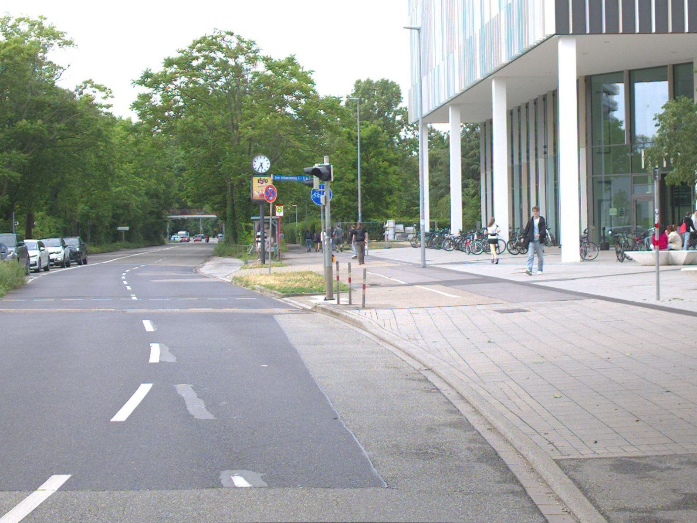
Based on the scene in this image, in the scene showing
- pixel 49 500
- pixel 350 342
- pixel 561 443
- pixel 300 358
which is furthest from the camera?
pixel 350 342

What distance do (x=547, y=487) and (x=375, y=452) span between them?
1604 millimetres

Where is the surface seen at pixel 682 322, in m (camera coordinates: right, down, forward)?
(4.70, 0.85, 21.03)

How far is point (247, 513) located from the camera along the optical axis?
8.07 metres

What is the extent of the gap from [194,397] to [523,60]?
5072 cm

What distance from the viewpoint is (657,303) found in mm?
25216

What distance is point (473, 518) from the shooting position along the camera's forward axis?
315 inches

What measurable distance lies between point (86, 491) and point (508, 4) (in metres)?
57.0

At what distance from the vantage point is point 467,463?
994 centimetres

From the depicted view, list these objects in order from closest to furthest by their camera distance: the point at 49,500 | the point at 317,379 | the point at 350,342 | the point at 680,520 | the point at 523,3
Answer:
1. the point at 680,520
2. the point at 49,500
3. the point at 317,379
4. the point at 350,342
5. the point at 523,3

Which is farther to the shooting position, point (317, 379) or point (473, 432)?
point (317, 379)

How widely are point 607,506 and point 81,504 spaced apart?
2924mm

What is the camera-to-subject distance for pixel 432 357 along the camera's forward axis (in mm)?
18236

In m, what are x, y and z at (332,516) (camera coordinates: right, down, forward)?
(-0.09, 1.36, 8.04)

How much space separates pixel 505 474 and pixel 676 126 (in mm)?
29678

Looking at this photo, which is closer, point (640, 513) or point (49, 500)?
point (640, 513)

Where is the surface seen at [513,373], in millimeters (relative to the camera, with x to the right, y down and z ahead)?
(1733, 1165, 15713)

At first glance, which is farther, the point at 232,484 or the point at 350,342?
the point at 350,342

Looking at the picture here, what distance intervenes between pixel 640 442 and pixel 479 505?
255cm

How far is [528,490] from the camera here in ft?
29.3

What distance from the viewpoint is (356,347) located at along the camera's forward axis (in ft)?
66.3

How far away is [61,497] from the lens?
8.55m

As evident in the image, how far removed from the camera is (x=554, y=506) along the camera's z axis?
8.35 metres
